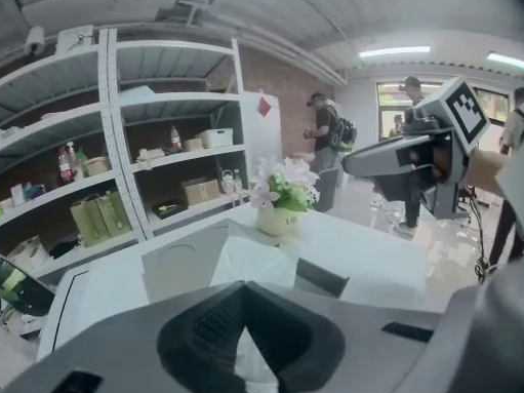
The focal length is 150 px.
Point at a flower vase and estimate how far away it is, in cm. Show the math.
Pixel: (276, 222)
Edge pixels: (257, 222), (297, 222)
Size in pixels = 297 - 257 = 40 px
Real size ≈ 10.9 cm
Depth = focal length * real size / size in pixels = 150 * 10.9 / 40 = 40.9 cm
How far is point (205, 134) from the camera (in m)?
1.18
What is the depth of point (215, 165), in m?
1.86
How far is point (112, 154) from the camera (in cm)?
74.5
